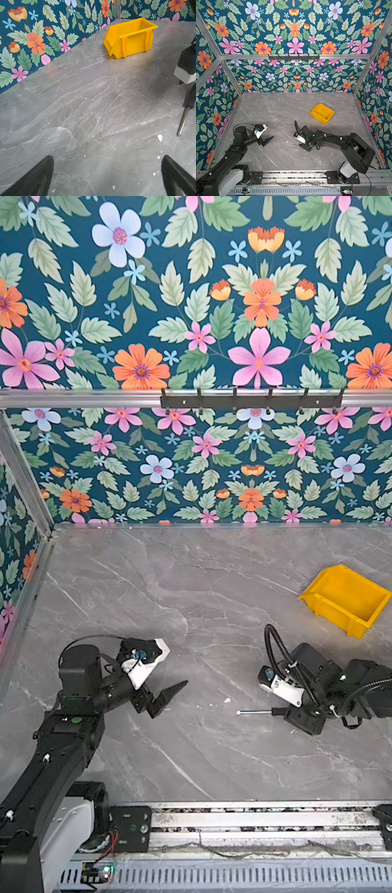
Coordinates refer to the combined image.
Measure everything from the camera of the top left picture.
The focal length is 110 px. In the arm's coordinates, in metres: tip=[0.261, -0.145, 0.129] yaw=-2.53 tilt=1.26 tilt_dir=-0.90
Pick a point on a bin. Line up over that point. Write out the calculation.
Bin: pixel (134, 42)
Where the gripper would land: (122, 186)
Error right in the picture ~ 0.086 m
Error up in the picture ~ 0.388 m
Picture right, in the arm's axes = (cos(yaw), sin(yaw)) = (cos(-2.53), sin(-2.53)) = (-0.819, -0.574)
Picture up, in the arm's axes = (-sin(yaw), cos(yaw)) = (0.574, -0.819)
Move = error right * picture right + error up * picture up = 0.086 * (-0.819, -0.574) + 0.388 * (0.574, -0.819) = (0.152, -0.367) m
Goal = tip + move = (0.261, -0.145) + (0.152, -0.367) = (0.413, -0.512) m
Length of the move = sqrt(0.152**2 + (-0.367)**2) = 0.397 m
Lined up before moving (within 0.02 m)? 0.397 >= 0.02, so no
